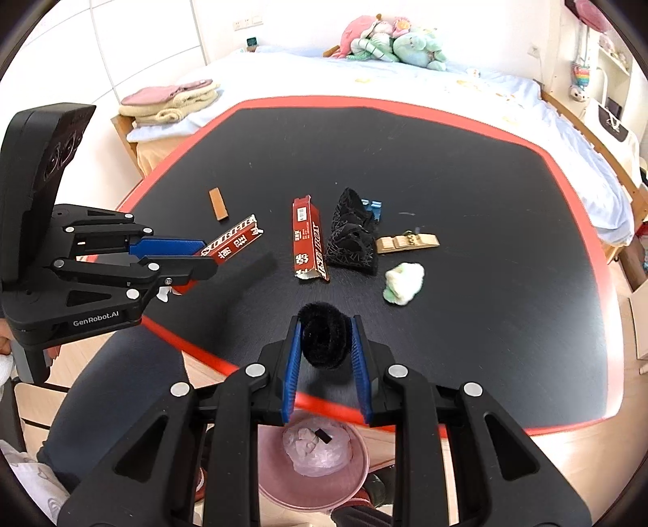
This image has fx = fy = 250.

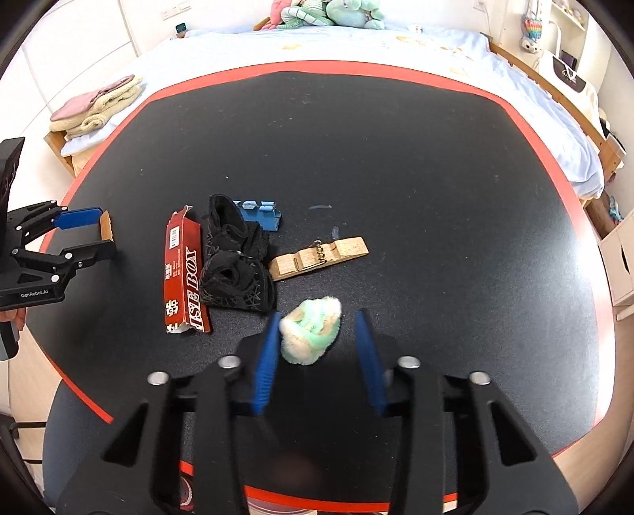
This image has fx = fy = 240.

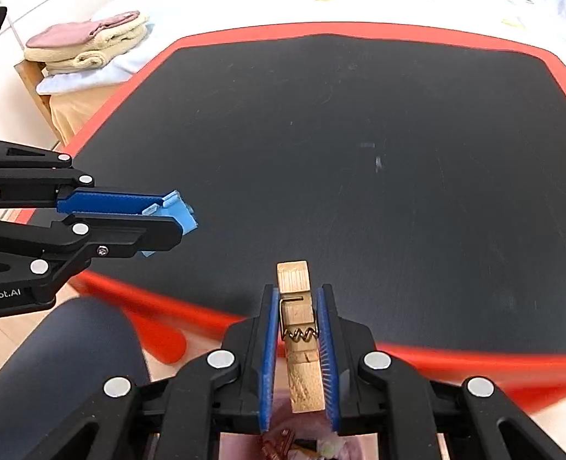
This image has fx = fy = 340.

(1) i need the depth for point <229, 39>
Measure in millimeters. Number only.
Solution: 518
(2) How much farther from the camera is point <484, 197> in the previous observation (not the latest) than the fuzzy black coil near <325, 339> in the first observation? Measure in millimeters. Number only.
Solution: 50
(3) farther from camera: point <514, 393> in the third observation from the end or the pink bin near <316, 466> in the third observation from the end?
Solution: pink bin near <316, 466> in the third observation from the end
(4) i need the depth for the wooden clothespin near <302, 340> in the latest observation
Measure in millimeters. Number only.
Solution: 116
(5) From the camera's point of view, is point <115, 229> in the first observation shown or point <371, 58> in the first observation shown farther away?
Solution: point <371, 58> in the first observation shown
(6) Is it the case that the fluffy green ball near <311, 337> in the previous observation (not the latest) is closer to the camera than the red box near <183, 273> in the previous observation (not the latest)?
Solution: yep
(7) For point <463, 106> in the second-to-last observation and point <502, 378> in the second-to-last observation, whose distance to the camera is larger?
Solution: point <463, 106> in the second-to-last observation
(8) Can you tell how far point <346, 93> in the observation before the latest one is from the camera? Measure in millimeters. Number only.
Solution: 245
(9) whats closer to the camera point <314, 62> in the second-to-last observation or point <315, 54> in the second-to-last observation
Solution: point <314, 62> in the second-to-last observation
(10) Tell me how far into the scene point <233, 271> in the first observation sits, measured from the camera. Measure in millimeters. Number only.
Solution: 210
